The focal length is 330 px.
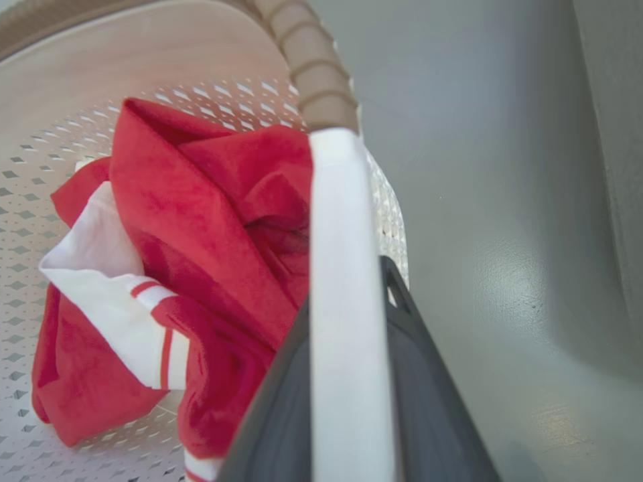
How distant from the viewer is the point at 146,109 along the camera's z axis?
165 millimetres

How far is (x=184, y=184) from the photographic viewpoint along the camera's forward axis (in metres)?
0.155

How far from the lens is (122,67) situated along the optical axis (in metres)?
0.163

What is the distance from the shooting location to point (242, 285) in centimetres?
14.6

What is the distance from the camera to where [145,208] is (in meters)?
0.157

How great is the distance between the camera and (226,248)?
14.7 cm

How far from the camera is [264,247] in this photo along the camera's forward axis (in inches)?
6.48
